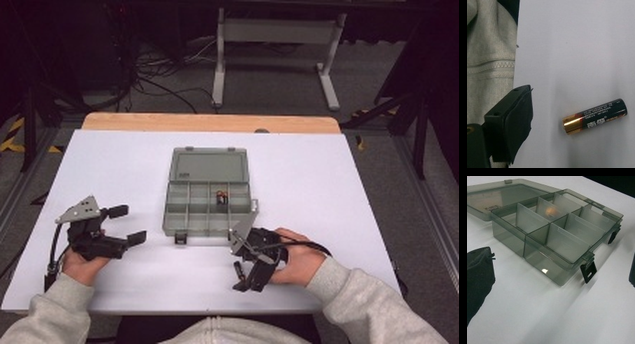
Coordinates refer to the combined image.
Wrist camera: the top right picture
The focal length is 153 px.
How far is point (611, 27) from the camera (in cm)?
13.9
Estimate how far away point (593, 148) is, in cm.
12.2
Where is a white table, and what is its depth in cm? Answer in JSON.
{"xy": [583, 42], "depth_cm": 13.9}
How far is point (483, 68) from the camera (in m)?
0.163
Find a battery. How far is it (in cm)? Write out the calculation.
Position in the image: (595, 116)
Edges: (564, 127), (625, 106)
Size in the image = √((625 - 564)² + (127 - 106)²) = 65 px
Real size ≈ 4.8 cm
Distance from the camera = focal length × real size / size in the image = 153 × 4.8 / 65 = 11.3 cm
